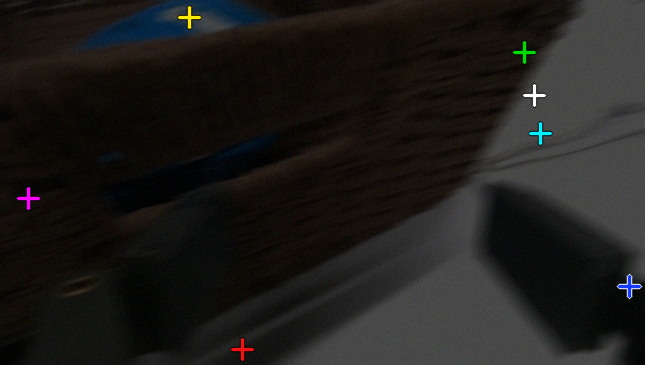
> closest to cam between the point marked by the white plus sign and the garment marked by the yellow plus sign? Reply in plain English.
It's the garment marked by the yellow plus sign.
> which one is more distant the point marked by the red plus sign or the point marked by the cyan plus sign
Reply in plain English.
the point marked by the cyan plus sign
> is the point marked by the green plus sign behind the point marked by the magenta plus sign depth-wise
yes
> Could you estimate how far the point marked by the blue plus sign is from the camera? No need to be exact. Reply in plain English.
Close to 6cm.
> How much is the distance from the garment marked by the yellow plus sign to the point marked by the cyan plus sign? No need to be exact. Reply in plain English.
Estimated: 25cm.
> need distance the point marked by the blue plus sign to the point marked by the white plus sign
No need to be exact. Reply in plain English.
Estimated: 27cm.
